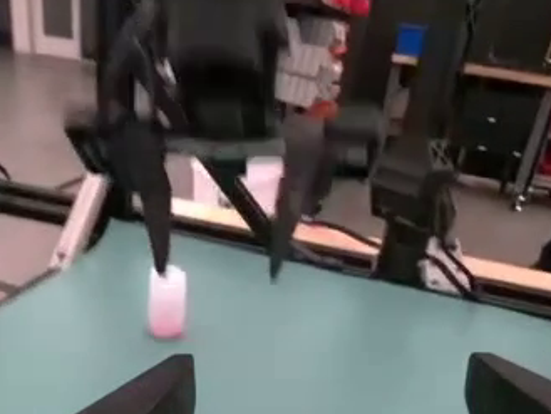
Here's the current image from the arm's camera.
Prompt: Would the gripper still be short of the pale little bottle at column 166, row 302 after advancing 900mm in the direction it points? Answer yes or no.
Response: no

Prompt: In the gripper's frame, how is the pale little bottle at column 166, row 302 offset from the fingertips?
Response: The gripper should go 0.110m to the left, 0.133m down and 0.349m forward.

